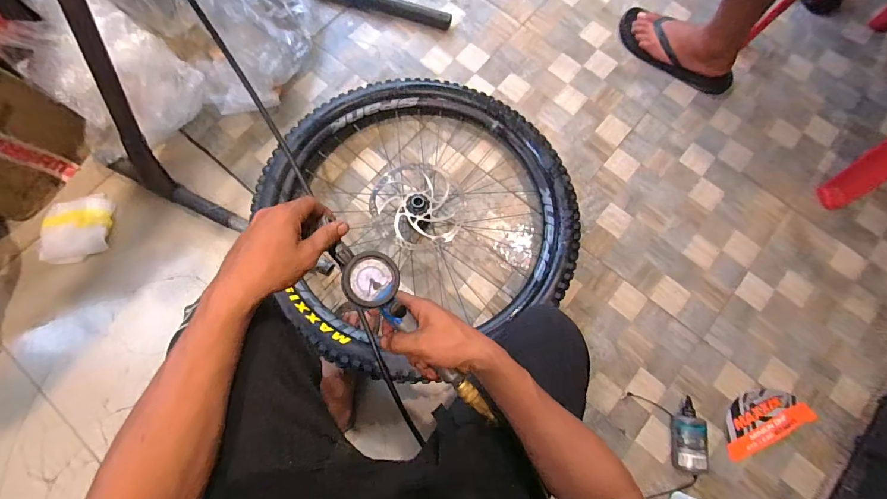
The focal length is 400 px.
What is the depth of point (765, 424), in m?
0.825
